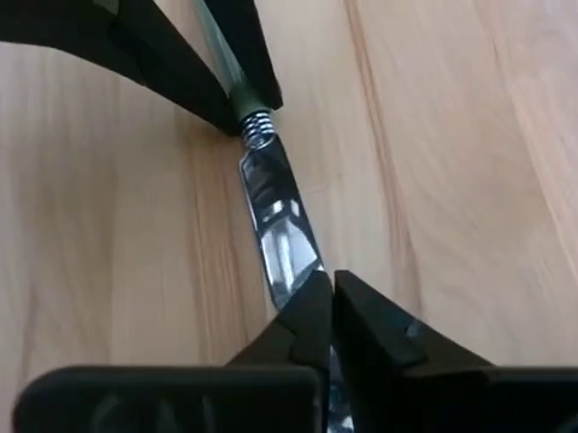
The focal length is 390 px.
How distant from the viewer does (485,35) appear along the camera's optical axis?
5.06 inches

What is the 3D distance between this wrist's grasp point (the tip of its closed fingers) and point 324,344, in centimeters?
4.5

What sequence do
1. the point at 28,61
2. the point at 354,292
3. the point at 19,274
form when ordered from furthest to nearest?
the point at 28,61 → the point at 19,274 → the point at 354,292

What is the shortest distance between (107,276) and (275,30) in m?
0.095

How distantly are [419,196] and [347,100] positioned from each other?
0.038m

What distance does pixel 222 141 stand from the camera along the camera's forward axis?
0.118 meters

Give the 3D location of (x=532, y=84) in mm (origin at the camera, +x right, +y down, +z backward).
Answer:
(77, -41, -122)

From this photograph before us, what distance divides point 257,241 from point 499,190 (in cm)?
7.0

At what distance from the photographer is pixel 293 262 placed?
3.99 inches

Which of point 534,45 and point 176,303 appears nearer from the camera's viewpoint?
point 176,303

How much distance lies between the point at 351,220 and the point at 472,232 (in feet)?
0.108

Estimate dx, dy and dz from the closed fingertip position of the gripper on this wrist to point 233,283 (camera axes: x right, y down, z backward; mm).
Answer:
(-26, -2, 6)

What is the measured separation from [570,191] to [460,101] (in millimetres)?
41

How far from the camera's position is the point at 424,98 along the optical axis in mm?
122

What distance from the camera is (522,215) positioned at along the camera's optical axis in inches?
4.19

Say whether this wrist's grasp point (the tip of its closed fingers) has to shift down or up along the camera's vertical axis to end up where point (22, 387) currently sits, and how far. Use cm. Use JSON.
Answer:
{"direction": "down", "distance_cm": 2.5}

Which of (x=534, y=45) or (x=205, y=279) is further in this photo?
(x=534, y=45)

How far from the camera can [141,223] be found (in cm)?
11.0

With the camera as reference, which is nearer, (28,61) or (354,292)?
(354,292)

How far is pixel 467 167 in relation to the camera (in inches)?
4.48

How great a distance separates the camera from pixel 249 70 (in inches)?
4.52

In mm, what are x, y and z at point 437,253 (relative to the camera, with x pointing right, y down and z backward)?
(40, 10, -104)

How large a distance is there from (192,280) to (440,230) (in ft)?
0.224

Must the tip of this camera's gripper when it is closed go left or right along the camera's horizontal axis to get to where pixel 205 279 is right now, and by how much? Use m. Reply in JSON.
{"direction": "left", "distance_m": 0.033}

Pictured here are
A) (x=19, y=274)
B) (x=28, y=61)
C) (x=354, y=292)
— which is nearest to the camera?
(x=354, y=292)

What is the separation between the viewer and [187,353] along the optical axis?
0.322ft

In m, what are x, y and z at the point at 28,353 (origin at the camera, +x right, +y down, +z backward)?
(-0.068, 0.036, -0.101)
